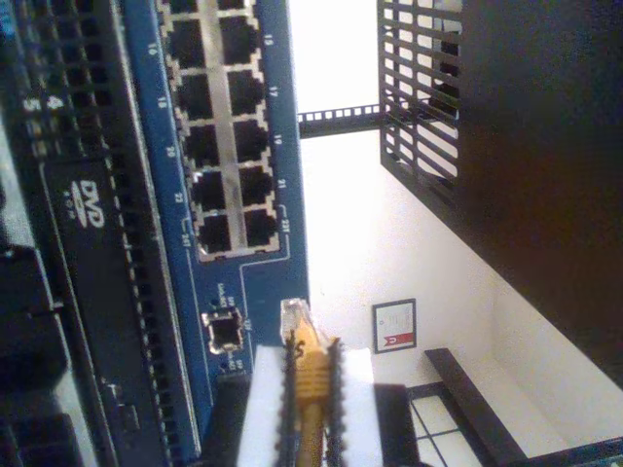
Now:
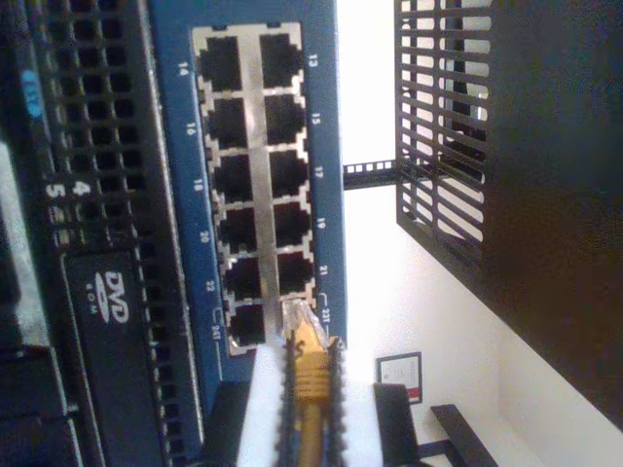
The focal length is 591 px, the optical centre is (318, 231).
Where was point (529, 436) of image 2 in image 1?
[519, 377]
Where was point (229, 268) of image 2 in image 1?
[195, 181]
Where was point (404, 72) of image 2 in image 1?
[386, 10]
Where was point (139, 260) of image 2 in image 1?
[110, 170]
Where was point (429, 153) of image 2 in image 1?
[410, 92]
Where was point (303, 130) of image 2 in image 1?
[257, 51]
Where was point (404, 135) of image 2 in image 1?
[387, 76]
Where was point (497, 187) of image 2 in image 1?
[471, 122]
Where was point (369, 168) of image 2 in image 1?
[357, 112]
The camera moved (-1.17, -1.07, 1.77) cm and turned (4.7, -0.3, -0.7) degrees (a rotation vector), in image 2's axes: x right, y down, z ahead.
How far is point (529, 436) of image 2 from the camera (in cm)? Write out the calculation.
Same point in image 1: (519, 377)
Lens distortion: small
With the camera's turn undone = (519, 377) rotated by (-4.7, 0.3, 0.7) degrees = (525, 433)
Disparity in x = 525 − 529 = -4 px, too small to triangulate
Depth by eye ≈ 348.9 cm
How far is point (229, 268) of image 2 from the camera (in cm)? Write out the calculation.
Same point in image 1: (195, 181)
Lens distortion: small
With the camera's turn undone = (195, 181) rotated by (-4.7, 0.3, 0.7) degrees = (199, 228)
Disparity in y = 228 − 268 = -40 px
Pixels from centre = 228 − 231 = -3 px
Depth = (focal length × move down − pixels from centre × move ahead) / disparity = (591 × (-1.07) − (-3) × 1.77) / (-40) = (-632.37 − (-5.31)) / (-40) = -627.06 / (-40) = 15.7 cm
